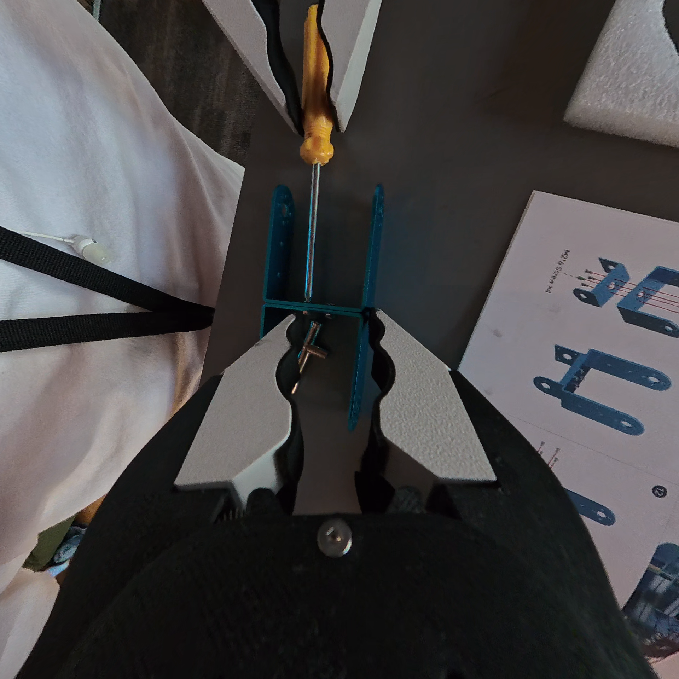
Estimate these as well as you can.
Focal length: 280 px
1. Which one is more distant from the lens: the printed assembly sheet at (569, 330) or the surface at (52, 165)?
The surface at (52, 165).
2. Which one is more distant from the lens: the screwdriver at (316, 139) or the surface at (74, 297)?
The surface at (74, 297).
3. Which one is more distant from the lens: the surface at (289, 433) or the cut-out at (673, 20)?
The cut-out at (673, 20).
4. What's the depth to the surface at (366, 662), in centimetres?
Around 3.8 cm.
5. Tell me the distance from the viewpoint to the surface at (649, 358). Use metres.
Around 0.128 m.
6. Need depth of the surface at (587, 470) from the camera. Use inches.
Around 5.3 in.
